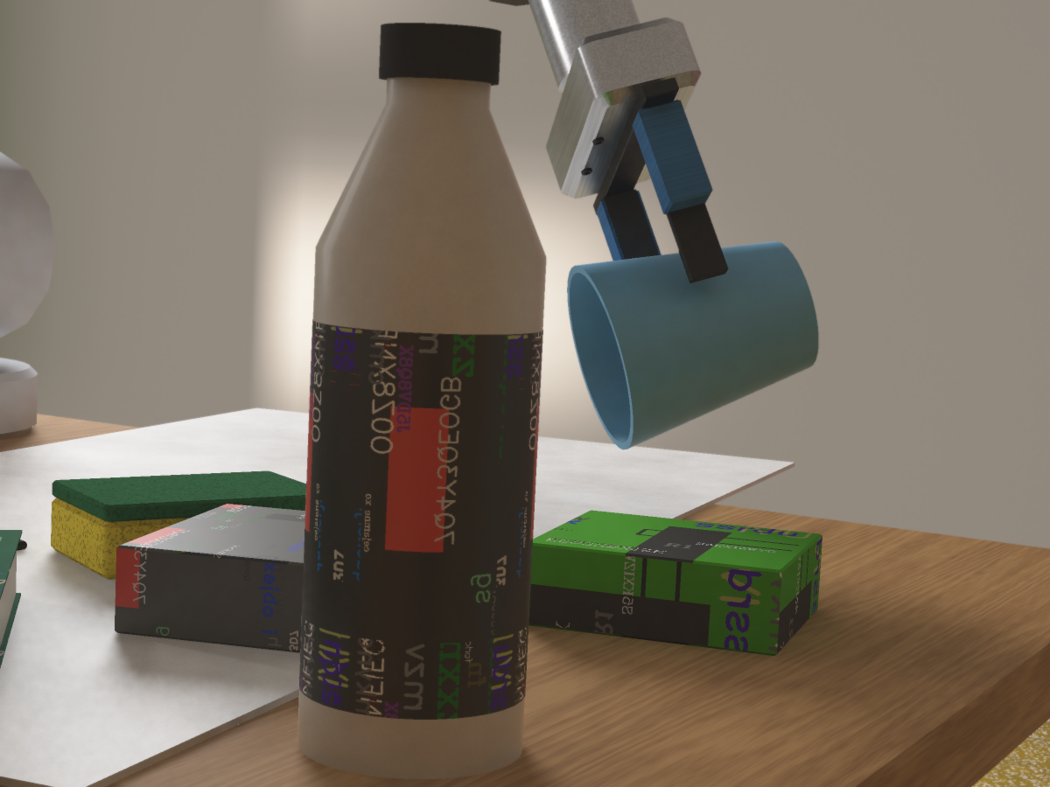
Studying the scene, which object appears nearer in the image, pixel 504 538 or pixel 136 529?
pixel 504 538

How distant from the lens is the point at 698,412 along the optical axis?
2.592ft

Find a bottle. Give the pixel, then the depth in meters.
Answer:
(423,431), 0.455 meters

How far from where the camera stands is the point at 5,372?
1001 millimetres

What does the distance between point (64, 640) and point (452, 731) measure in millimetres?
164

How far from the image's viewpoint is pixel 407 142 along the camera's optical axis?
18.13 inches

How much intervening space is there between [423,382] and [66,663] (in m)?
0.165

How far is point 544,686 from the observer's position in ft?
1.825

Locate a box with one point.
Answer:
(675, 581)

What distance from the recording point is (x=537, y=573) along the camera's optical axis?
630 mm

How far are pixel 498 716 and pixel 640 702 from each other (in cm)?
8.2

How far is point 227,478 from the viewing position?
72.8cm

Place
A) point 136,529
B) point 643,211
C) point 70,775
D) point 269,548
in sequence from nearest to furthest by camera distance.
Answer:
point 70,775, point 269,548, point 136,529, point 643,211

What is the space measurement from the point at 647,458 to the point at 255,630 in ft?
1.581

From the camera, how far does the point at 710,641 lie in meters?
0.613

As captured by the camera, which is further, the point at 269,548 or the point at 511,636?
the point at 269,548

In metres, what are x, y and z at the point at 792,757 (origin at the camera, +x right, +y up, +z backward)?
(0.070, -0.095, -0.498)

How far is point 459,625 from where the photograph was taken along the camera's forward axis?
1.517 feet

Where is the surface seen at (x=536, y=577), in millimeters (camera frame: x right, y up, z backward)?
(4, -61, -630)
